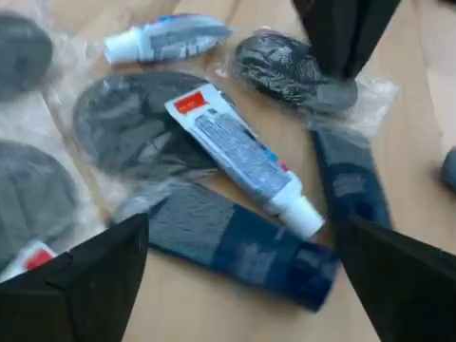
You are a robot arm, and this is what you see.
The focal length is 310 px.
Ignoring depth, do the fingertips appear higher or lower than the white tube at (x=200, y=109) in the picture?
In the picture, the fingertips appear lower than the white tube at (x=200, y=109).
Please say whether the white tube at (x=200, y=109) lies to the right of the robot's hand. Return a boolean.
false
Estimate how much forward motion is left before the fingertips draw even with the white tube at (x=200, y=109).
I'd say 8.1 cm.
